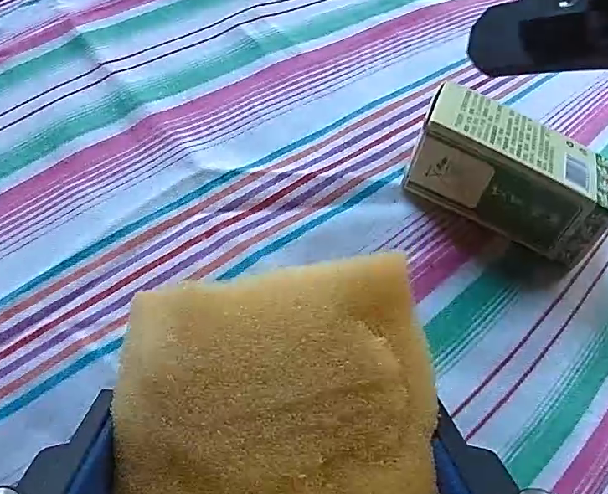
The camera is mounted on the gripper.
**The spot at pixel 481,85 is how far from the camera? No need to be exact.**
22 centimeters

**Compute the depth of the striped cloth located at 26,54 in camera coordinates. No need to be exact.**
19 centimeters

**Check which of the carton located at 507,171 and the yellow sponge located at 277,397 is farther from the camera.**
the carton

